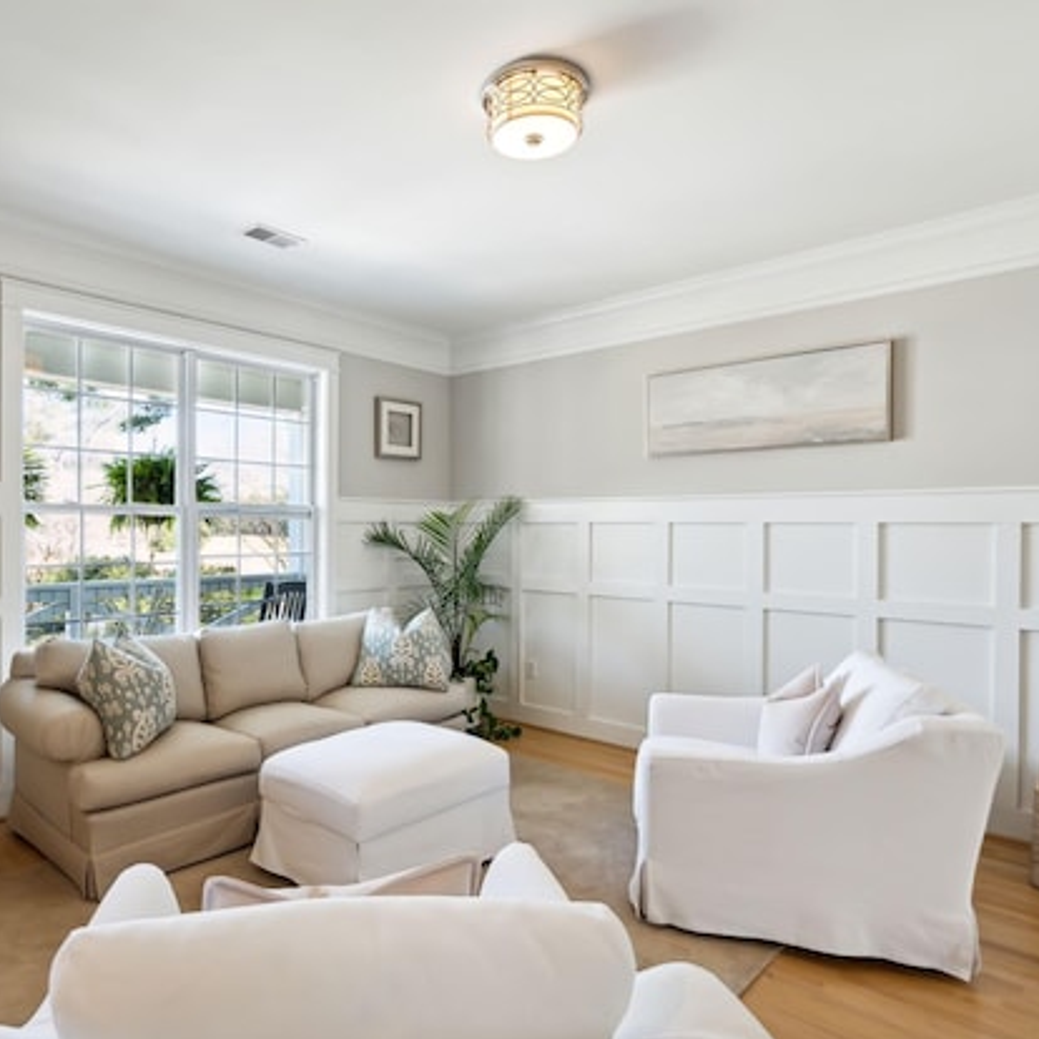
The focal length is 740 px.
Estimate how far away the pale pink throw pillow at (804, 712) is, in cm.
251.6
